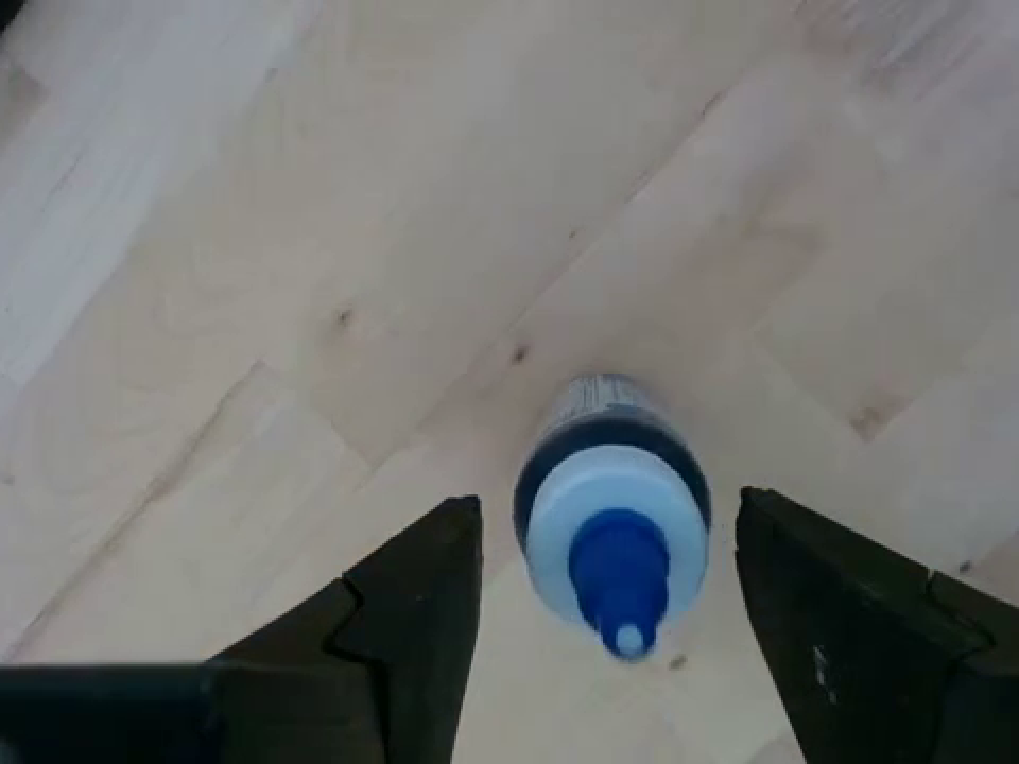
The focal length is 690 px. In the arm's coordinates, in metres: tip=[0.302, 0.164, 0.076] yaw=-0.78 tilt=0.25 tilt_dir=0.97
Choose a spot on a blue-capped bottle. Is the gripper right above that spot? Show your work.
Blue-capped bottle: at (614, 516)
Going straight down, the gripper lands at: (604, 508)
Error right in the image ≈ 0.001 m
Error up in the image ≈ 0.001 m
Image right, in the arm's axes = (cos(yaw), sin(yaw)) = (cos(-0.78), sin(-0.78)) = (0.711, -0.703)
Image up, in the arm's axes = (-sin(yaw), cos(yaw)) = (0.703, 0.711)
Move = error right × image right + error up × image up = 0.001 × (0.711, -0.703) + 0.001 × (0.703, 0.711) = (0.001, 0.000) m
Target = tip + move = (0.302, 0.164) + (0.001, 0.000) = (0.303, 0.164) m
Distance to move = √(0.001² + 0.000²) = 0.001 m
Lined up (within 0.02 m)? 0.001 < 0.02, so yes
